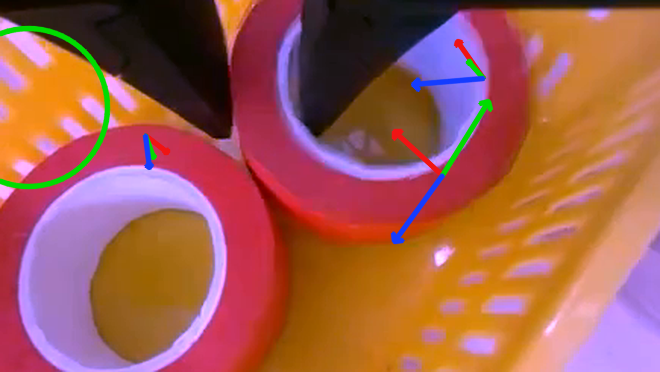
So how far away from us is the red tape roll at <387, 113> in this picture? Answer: 12.8 centimeters
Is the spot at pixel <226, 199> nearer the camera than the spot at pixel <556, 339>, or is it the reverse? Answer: the spot at pixel <556, 339>
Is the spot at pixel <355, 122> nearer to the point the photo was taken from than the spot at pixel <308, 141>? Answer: no
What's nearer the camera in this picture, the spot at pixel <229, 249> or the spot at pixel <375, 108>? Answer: the spot at pixel <229, 249>
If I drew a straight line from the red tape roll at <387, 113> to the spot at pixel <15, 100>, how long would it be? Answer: 8.5 centimeters
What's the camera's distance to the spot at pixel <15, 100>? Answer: 10.1 centimeters
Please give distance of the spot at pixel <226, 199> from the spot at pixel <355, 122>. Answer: 4.4 centimeters
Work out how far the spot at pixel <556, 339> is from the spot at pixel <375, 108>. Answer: 7.7 centimeters
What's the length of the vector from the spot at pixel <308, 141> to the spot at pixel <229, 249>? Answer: 2.6 centimeters
